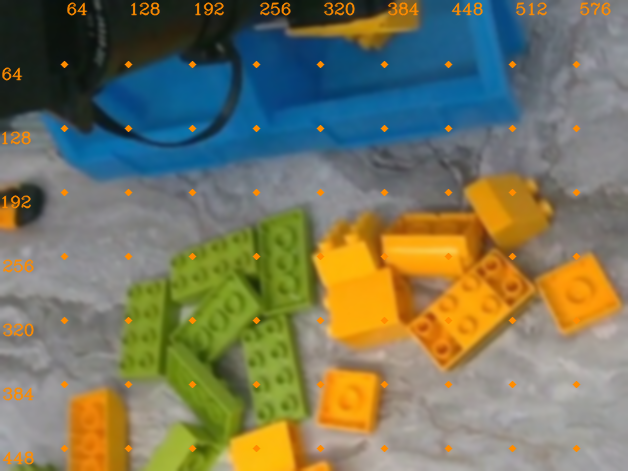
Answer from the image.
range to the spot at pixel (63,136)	499 mm.
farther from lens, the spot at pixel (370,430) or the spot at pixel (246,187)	The spot at pixel (246,187).
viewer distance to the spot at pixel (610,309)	355 mm.
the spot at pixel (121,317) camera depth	514 mm.
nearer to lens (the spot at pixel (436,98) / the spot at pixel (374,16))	The spot at pixel (374,16).
